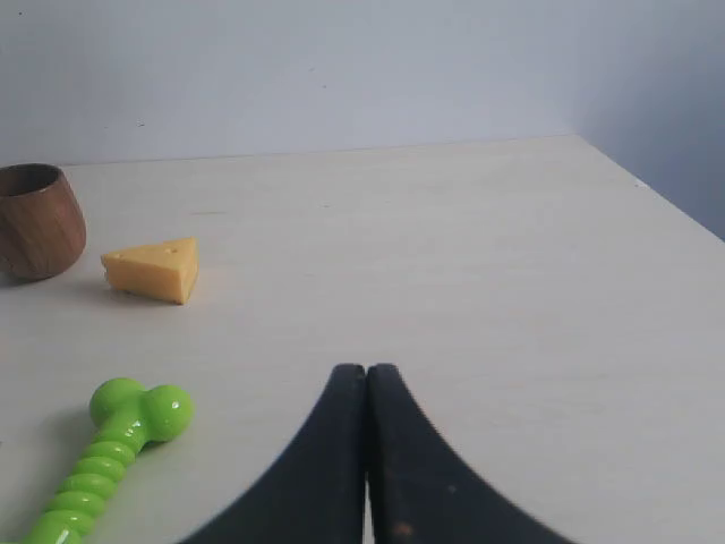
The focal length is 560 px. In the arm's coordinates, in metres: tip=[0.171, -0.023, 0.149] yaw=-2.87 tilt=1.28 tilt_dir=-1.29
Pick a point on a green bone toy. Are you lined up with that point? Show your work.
Green bone toy: at (108, 448)
Going straight down, the gripper lands: below the picture
Error right in the picture ≈ -0.128 m
Error up in the picture ≈ 0.094 m
Picture right, in the arm's axes = (cos(yaw), sin(yaw)) = (cos(-2.87), sin(-2.87)) = (-0.963, -0.268)
Picture up, in the arm's axes = (-sin(yaw), cos(yaw)) = (0.268, -0.963)
Move = error right · picture right + error up · picture up = -0.128 · (-0.963, -0.268) + 0.094 · (0.268, -0.963) = (0.148, -0.056) m
Goal = tip + move = (0.171, -0.023) + (0.148, -0.056) = (0.319, -0.079) m
Length of the move = √(0.148² + (-0.056)²) = 0.158 m
Lined up (within 0.02 m)? 0.158 ≥ 0.02, so no
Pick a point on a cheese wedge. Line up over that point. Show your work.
Cheese wedge: at (154, 269)
Going straight down, the gripper lands: below the picture
Error right in the picture ≈ -0.152 m
Error up in the picture ≈ 0.250 m
Picture right, in the arm's axes = (cos(yaw), sin(yaw)) = (cos(-2.87), sin(-2.87)) = (-0.963, -0.268)
Picture up, in the arm's axes = (-sin(yaw), cos(yaw)) = (0.268, -0.963)
Move = error right · picture right + error up · picture up = -0.152 · (-0.963, -0.268) + 0.250 · (0.268, -0.963) = (0.213, -0.200) m
Goal = tip + move = (0.171, -0.023) + (0.213, -0.200) = (0.384, -0.223) m
Length of the move = √(0.213² + (-0.200)²) = 0.292 m
Lined up before the move (within 0.02 m)? 0.292 ≥ 0.02, so no
